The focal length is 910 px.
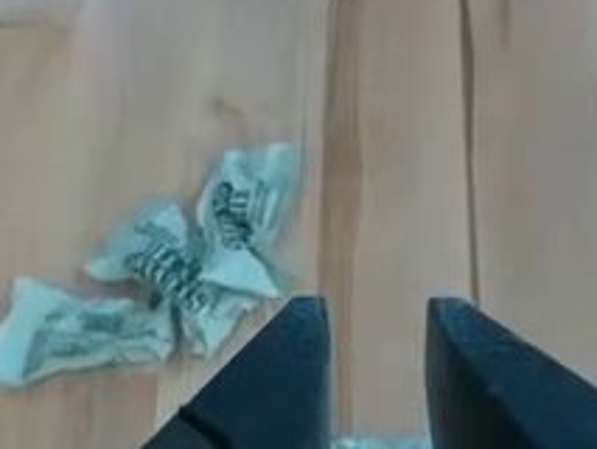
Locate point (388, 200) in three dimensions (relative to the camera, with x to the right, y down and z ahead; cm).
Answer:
(2.7, -0.7, 27.2)

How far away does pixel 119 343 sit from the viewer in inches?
10.08

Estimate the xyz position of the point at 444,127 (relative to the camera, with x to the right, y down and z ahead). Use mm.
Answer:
(45, -30, 280)

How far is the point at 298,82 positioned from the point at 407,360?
0.320ft

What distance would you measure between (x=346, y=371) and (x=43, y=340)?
0.285 feet

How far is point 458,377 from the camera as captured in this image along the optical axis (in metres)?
0.09

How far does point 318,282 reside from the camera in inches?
10.41

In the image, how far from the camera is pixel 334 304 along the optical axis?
0.856 ft

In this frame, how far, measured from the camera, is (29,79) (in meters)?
0.31

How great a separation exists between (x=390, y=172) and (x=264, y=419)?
0.21 meters

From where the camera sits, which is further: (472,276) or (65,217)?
(65,217)

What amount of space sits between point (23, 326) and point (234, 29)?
0.12 metres

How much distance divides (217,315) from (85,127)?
86mm

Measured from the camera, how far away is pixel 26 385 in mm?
263

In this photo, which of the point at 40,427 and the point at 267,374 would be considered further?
the point at 40,427

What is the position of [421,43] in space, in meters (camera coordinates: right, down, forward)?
(0.040, -0.059, 0.294)

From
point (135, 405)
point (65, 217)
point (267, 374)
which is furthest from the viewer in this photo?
point (65, 217)

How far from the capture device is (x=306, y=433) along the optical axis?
76 mm

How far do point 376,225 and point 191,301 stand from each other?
5.9 cm

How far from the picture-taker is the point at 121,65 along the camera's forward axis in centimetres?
30.6

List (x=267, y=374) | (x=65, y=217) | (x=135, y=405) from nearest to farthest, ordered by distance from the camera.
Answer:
(x=267, y=374) < (x=135, y=405) < (x=65, y=217)

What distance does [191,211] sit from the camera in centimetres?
27.9

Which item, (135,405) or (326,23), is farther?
(326,23)
